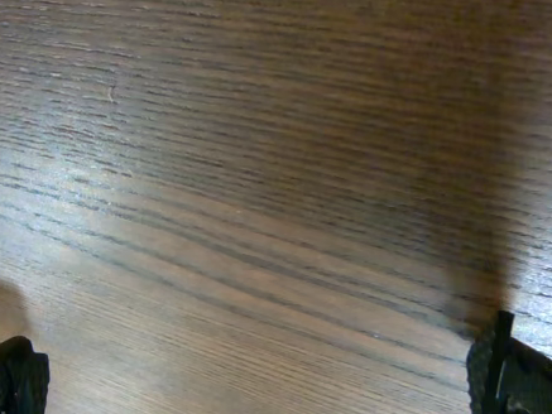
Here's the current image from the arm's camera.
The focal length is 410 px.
Question: Along the viewing direction, how far away is the surface at (x=348, y=279)? (Unit: cm) Digits only.
Answer: 10.9

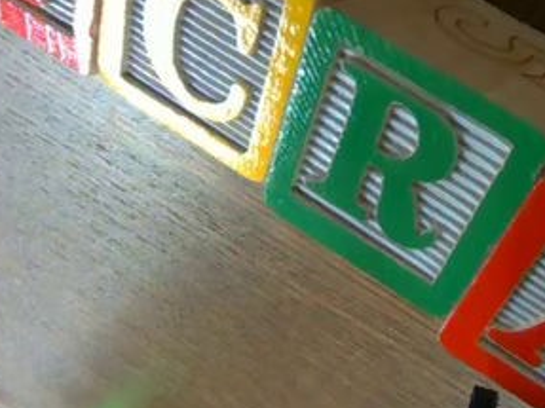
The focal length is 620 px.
Question: Along the viewing direction, how far away is the surface at (x=6, y=166)? (Unit: cm) Digits only.
Answer: 17.7

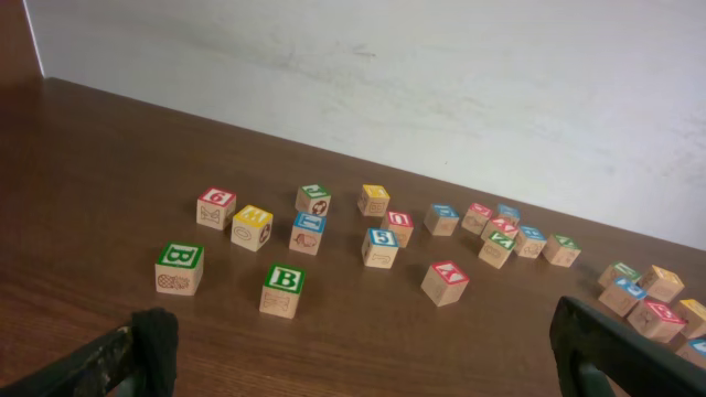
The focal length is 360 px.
Question: Along the viewing direction, how far away is the surface at (x=392, y=169)? (Unit: cm) Digits only.
Answer: 62.6

